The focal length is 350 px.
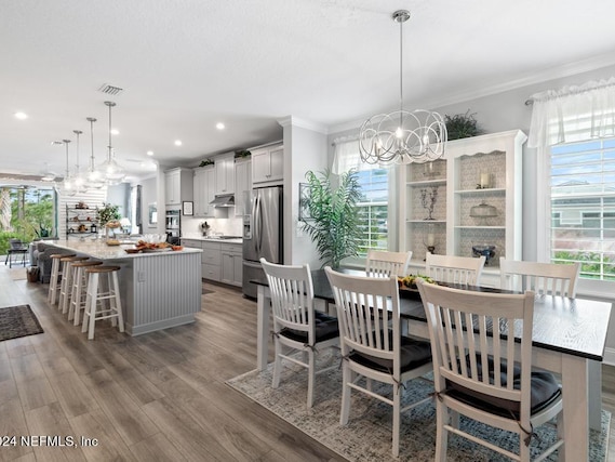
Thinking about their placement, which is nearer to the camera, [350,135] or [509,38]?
[509,38]

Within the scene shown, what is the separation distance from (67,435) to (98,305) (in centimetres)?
345

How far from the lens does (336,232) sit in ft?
15.5

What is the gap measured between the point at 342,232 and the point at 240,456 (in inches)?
125

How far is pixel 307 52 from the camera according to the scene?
3004 millimetres

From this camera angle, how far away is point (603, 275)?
3070 millimetres

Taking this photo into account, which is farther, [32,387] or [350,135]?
[350,135]

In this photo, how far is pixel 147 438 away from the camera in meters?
2.09

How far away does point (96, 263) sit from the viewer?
4.46 meters

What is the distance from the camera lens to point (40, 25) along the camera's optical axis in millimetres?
2606

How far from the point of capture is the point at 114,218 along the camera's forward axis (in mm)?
9296

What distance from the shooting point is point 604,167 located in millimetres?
3043

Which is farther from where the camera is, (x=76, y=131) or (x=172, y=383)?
(x=76, y=131)

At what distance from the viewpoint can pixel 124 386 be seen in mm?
2724

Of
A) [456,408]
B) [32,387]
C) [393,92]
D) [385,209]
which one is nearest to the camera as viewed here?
[456,408]

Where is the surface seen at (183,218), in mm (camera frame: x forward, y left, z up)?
(8099, 2801, 294)

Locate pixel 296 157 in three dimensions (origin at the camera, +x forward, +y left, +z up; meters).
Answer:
(4.92, 0.14, 1.02)

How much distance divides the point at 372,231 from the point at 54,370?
12.2 ft

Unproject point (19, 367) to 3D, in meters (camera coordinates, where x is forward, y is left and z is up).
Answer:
(3.10, 2.44, -1.16)

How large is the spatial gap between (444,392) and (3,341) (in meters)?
4.32

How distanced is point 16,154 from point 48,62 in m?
5.64

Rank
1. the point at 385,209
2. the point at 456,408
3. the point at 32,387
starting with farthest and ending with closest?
the point at 385,209 > the point at 32,387 > the point at 456,408

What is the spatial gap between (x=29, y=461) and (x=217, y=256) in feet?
16.5
